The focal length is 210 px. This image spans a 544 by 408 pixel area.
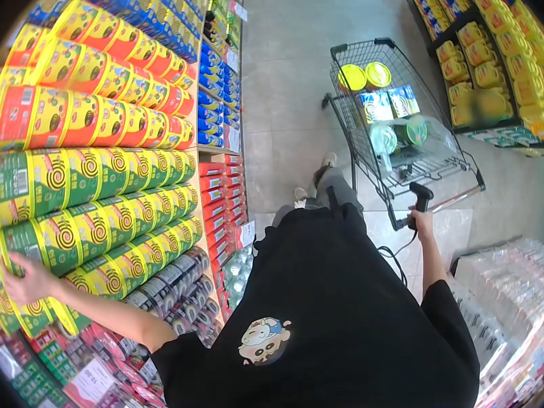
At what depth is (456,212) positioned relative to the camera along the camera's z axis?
1.347 metres

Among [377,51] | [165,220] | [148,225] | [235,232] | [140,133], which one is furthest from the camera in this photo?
[235,232]

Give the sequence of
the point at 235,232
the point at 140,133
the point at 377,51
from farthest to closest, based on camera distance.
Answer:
the point at 235,232
the point at 377,51
the point at 140,133

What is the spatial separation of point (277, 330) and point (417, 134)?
1.011m

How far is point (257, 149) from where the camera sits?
162.0 centimetres

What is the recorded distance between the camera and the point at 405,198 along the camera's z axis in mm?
625

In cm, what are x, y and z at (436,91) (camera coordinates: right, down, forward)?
(141.1, -100.2, 119.2)

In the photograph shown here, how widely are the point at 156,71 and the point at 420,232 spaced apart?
41.47 inches

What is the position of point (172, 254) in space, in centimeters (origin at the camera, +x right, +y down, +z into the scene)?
(-35.9, 17.9, 67.5)

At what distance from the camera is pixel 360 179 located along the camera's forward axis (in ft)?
4.606

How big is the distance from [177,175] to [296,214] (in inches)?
18.47

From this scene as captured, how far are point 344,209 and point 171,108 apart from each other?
2.427ft

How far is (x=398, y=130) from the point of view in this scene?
2.869 feet

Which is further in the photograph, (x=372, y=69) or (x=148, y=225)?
(x=372, y=69)

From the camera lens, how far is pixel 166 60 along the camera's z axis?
1.900ft

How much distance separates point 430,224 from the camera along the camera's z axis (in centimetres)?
50.2

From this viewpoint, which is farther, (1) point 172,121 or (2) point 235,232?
(2) point 235,232

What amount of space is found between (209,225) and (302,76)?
1.276 metres

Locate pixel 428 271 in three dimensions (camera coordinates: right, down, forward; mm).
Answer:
(414, 175, 420)

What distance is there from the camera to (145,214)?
1.821 ft

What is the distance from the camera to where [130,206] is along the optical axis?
0.498m

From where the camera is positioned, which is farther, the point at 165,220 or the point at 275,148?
the point at 275,148

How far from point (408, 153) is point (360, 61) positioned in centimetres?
54.6
